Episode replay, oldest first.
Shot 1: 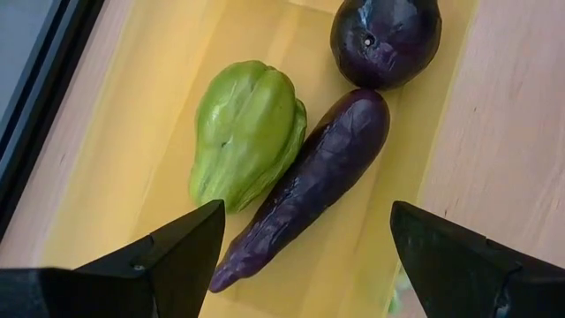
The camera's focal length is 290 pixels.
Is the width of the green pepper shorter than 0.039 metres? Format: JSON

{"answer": false}

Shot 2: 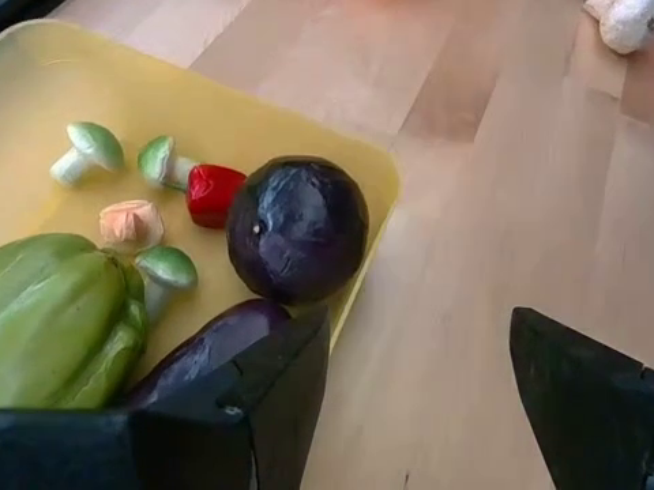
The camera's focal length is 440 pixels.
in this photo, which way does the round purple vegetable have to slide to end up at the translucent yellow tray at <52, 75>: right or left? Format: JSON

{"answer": "left"}

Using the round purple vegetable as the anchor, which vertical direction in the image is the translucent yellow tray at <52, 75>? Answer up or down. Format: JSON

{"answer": "up"}

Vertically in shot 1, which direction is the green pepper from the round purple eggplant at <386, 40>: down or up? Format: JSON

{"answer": "down"}

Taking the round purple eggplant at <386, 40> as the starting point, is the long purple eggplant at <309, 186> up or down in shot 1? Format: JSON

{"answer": "down"}

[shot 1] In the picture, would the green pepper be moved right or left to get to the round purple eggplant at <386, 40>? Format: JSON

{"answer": "right"}

